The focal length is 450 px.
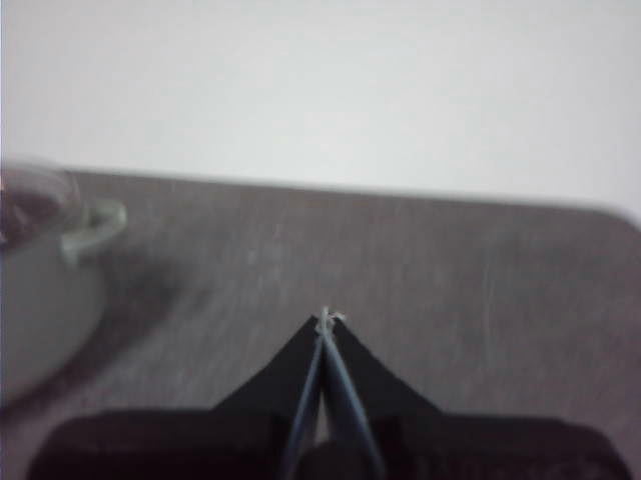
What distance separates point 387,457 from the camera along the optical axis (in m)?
0.066

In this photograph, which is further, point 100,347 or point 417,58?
point 417,58

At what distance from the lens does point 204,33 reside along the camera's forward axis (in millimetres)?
692

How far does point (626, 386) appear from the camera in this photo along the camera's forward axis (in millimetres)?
379

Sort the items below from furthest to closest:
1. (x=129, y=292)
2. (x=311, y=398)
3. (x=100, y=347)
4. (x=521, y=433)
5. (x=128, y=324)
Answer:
(x=129, y=292), (x=128, y=324), (x=100, y=347), (x=311, y=398), (x=521, y=433)

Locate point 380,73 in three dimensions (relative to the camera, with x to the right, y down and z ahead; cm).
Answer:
(7.8, -25.2, 69.1)

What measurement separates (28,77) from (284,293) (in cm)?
62.0

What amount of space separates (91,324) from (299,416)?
1.126ft

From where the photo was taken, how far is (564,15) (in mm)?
625

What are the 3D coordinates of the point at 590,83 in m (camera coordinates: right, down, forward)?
(0.382, -0.227, 0.661)

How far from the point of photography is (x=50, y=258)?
317 millimetres

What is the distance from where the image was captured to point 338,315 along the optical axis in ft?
1.478

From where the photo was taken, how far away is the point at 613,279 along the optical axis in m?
0.533

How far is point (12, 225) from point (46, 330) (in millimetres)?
150

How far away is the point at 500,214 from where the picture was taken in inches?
27.72

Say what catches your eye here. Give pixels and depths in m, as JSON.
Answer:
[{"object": "pot", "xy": [39, 271], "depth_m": 0.309}]

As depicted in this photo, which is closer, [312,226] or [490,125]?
[312,226]

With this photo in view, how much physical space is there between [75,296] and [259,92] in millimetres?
478
